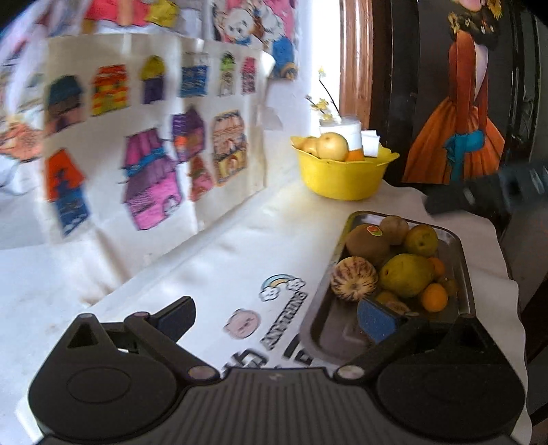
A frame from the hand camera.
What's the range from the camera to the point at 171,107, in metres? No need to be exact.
0.24
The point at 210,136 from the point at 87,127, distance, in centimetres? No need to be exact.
17
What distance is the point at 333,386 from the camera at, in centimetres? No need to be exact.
5
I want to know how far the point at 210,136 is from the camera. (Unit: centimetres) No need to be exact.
32
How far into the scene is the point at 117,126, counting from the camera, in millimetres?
197
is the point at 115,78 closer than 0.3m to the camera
yes
